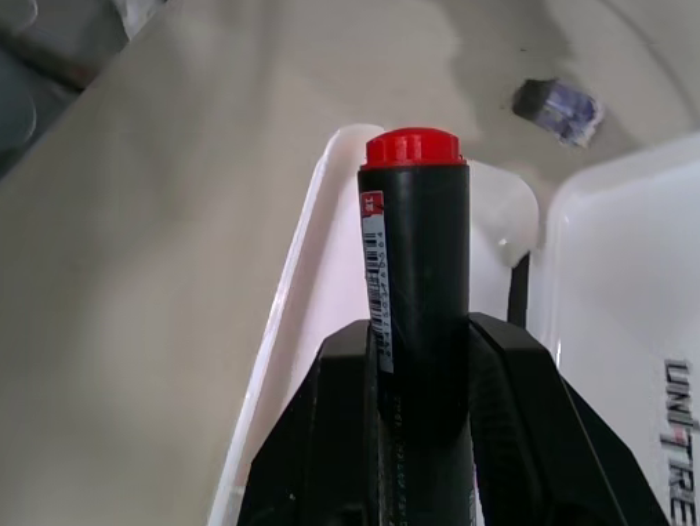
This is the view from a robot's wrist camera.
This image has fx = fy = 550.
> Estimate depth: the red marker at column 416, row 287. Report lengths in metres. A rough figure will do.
0.09
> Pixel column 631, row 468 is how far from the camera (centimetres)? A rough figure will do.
6
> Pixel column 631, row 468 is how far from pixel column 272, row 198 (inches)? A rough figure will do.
6
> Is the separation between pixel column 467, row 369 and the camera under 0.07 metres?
Nope.
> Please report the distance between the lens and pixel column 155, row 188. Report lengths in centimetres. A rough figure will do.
19
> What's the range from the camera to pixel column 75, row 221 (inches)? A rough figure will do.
7
